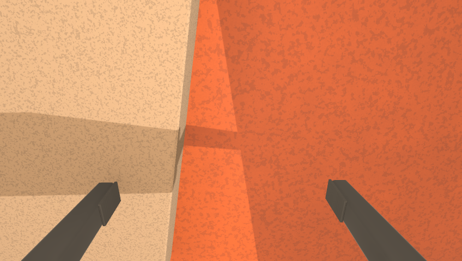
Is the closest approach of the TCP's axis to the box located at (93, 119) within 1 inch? no
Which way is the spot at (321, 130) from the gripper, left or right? right
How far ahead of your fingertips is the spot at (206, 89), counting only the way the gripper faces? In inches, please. about 1.6 inches
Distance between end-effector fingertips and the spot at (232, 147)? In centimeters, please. about 4.0 centimeters
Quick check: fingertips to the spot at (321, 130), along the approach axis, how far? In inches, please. about 1.6 inches
